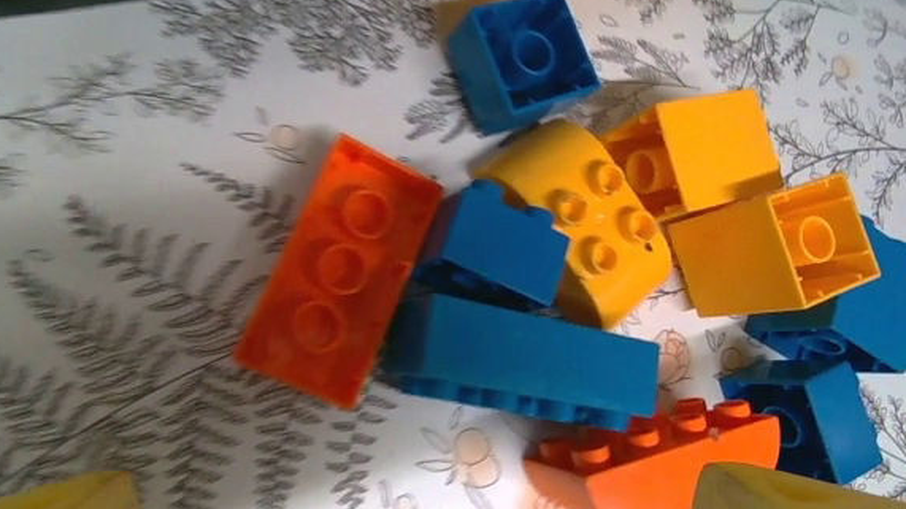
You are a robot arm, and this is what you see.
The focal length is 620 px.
From the camera's view, the space between the long blue brick at [525, 357] and the red-orange brick at [338, 270] lies on which side of the long blue brick at [525, 357], right or left?
(A) left (B) right
(A)
From which side of the photo should a sideways-moving cover start so that the red-orange brick at [338, 270] stays visible longer than the long blue brick at [525, 357], right or left?
(A) right (B) left
(A)
Rejecting the object shown higher in the frame, which of the long blue brick at [525, 357] or the red-orange brick at [338, 270] would be chosen?
(A) the long blue brick (B) the red-orange brick
(A)
